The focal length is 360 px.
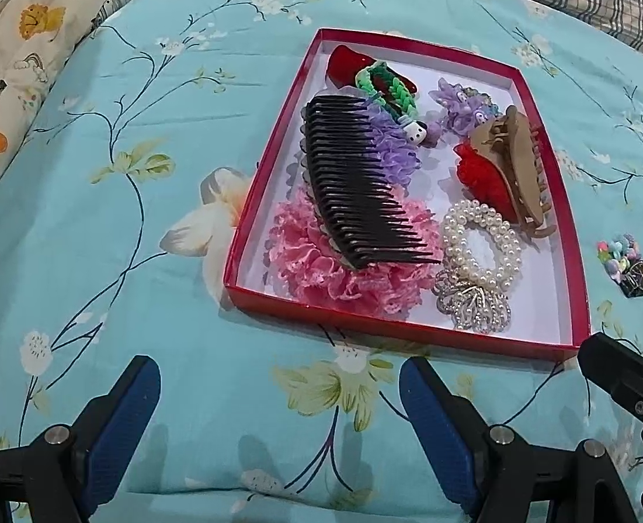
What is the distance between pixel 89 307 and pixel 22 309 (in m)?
0.06

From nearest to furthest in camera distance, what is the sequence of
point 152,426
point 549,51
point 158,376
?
1. point 158,376
2. point 152,426
3. point 549,51

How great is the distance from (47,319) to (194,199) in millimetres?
131

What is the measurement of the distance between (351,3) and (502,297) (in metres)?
0.36

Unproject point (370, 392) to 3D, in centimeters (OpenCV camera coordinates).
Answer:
(2.6, 6.5, 17.2)

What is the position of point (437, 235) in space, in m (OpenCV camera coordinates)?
(0.066, -0.014, 0.197)

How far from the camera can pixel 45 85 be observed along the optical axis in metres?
0.30

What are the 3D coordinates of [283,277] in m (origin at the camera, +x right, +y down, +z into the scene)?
(-0.020, 0.008, 0.191)

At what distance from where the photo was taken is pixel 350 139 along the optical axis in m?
0.21

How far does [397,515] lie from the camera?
0.454 ft

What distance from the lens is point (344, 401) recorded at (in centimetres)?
16.8

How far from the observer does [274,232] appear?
0.653 feet

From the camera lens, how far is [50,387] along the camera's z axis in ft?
0.54

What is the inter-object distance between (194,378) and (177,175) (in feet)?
0.49

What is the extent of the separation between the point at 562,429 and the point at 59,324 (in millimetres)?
313

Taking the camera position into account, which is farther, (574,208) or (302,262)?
(574,208)

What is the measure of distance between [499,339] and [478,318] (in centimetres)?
2.9

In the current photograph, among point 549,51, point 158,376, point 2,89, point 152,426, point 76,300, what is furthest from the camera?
point 549,51

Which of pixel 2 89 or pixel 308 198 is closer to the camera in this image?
pixel 308 198

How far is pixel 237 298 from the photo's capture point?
0.18 metres

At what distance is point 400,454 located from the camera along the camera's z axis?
0.15 m

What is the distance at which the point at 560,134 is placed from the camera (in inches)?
11.79

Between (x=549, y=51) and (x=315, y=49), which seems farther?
(x=549, y=51)
